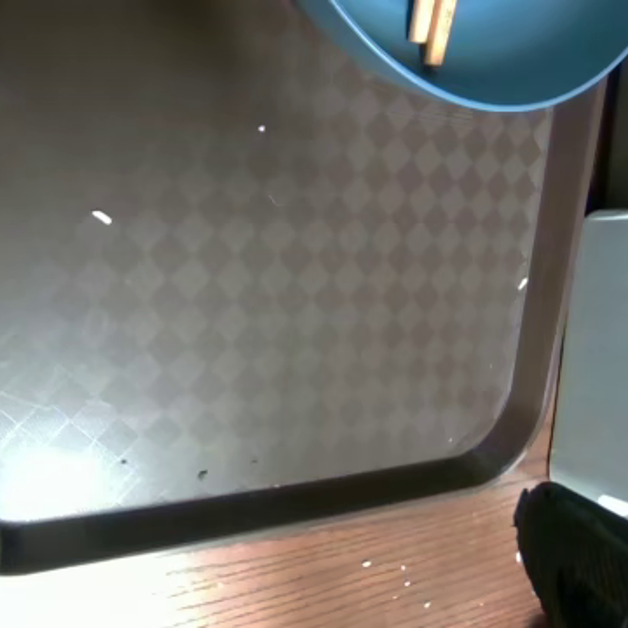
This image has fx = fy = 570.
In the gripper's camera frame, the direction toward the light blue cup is up.
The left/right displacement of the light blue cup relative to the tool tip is 12 centimeters right.
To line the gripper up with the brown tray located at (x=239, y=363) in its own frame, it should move 1 centimeter left and 5 centimeters down.
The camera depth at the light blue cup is 23 centimeters.
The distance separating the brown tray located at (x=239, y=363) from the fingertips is 14 centimeters.
